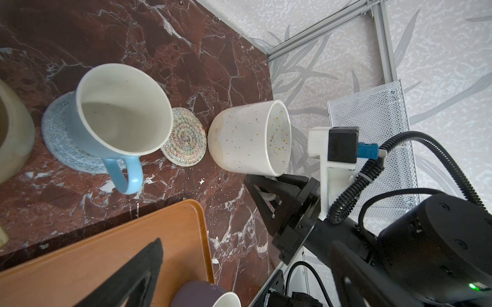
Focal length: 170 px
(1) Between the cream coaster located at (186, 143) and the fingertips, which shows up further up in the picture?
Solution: the cream coaster located at (186, 143)
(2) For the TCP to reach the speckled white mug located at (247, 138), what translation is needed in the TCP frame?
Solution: right by 0.5cm / up by 1.4cm / forward by 11.9cm
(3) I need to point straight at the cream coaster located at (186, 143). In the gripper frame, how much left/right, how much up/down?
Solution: left by 11.0cm / down by 4.7cm
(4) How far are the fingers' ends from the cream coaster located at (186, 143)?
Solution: 27.4cm
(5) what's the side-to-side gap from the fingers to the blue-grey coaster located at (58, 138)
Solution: left by 21.2cm
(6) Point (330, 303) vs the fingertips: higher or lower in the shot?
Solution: lower
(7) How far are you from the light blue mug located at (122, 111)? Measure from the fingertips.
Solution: 24.4cm
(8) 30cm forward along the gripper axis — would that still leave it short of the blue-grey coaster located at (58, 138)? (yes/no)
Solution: no
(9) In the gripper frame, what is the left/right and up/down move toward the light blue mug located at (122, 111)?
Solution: left by 16.6cm / up by 2.9cm
